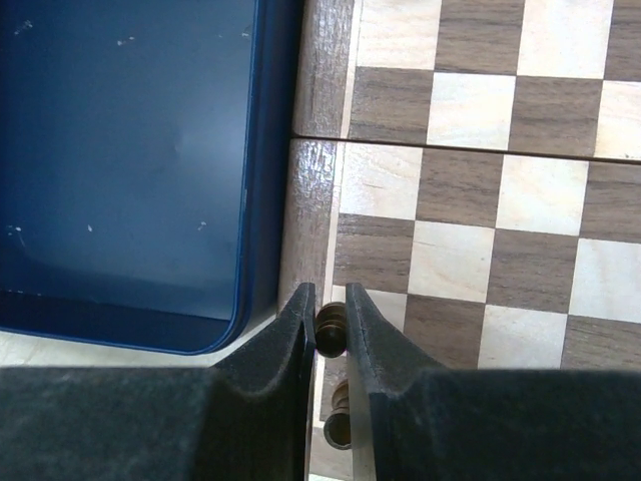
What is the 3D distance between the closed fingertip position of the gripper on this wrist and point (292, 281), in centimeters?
3.7

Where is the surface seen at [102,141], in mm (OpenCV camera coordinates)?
(-111, -50, 226)

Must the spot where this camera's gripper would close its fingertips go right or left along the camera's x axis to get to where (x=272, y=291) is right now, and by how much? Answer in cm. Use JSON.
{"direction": "left", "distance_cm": 2.3}

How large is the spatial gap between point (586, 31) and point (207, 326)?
19.3cm

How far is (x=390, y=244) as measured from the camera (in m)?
0.17

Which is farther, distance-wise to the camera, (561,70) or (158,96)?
(158,96)

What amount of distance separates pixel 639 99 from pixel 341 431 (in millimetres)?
160

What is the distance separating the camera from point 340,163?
0.18m

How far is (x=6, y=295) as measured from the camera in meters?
0.23

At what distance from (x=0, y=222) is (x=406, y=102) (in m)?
0.22

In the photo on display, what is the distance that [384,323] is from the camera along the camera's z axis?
0.10 meters

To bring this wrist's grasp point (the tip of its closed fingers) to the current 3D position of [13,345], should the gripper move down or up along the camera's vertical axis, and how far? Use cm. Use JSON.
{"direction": "down", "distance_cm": 4.1}

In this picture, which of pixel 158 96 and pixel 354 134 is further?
pixel 158 96

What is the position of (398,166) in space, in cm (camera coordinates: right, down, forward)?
(3.1, -2.9, 17.2)

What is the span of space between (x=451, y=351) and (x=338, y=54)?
12.7 cm

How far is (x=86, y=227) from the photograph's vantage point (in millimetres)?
230

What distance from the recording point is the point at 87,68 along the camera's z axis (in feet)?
0.74

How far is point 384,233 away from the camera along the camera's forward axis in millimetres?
174

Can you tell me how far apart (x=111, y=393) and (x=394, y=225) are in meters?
0.15

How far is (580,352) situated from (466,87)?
110mm

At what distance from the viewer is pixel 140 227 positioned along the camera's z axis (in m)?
0.22

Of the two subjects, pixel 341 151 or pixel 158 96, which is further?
pixel 158 96

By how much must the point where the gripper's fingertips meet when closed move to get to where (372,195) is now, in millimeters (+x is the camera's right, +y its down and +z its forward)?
(17, -35, 25)

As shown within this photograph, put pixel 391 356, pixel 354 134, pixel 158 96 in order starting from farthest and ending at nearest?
pixel 158 96, pixel 354 134, pixel 391 356

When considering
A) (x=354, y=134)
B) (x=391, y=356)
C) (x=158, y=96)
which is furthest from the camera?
(x=158, y=96)

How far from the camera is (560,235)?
0.525 feet

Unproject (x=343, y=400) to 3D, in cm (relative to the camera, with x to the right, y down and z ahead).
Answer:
(0.9, 6.6, 17.8)
